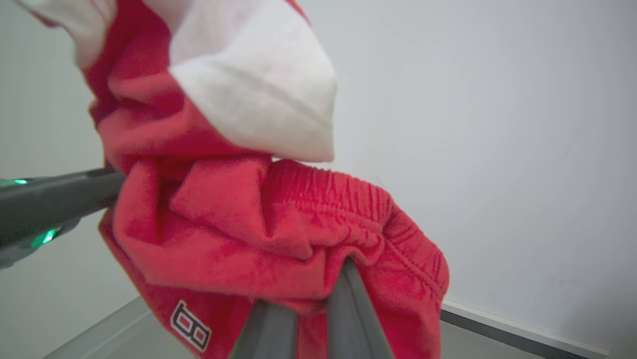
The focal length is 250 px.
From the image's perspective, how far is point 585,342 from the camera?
446 mm

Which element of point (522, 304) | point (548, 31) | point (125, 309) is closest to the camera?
point (548, 31)

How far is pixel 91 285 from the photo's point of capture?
0.598m

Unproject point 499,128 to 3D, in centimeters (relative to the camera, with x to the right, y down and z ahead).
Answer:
(30.5, -11.9, 40.2)

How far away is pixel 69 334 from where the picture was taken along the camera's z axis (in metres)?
0.565

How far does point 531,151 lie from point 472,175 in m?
0.097

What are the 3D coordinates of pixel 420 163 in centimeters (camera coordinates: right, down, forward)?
(21.3, -7.5, 50.6)

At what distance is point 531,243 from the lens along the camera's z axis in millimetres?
444

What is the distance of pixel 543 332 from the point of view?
0.493 metres

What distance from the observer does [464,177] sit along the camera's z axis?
46.6 centimetres

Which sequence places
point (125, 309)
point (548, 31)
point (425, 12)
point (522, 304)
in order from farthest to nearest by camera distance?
1. point (125, 309)
2. point (522, 304)
3. point (425, 12)
4. point (548, 31)

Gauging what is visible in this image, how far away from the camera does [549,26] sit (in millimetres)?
316

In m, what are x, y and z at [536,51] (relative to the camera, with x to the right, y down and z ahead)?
(0.317, -0.214, 0.335)

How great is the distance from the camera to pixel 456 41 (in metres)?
0.387

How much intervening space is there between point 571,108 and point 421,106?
218mm

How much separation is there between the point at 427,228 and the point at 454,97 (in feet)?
0.909

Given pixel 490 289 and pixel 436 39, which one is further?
pixel 490 289

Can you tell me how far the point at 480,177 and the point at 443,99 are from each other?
16.0cm

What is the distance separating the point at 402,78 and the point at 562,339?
623 millimetres

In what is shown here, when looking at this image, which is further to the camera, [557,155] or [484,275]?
[484,275]

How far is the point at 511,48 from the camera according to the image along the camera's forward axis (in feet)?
1.151

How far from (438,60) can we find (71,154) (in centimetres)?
78.7
